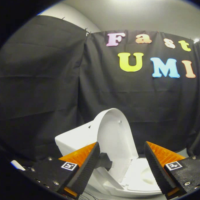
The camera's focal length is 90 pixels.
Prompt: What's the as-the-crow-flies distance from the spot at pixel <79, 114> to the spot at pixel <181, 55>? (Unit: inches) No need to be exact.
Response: 65

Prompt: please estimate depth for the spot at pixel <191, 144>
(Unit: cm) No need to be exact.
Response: 64

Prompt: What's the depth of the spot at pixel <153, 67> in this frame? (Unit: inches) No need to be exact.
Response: 37

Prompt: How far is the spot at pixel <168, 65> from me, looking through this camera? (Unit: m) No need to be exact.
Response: 0.87

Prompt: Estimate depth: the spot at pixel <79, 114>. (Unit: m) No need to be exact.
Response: 1.11

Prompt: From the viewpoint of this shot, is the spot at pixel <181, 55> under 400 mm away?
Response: Nope.

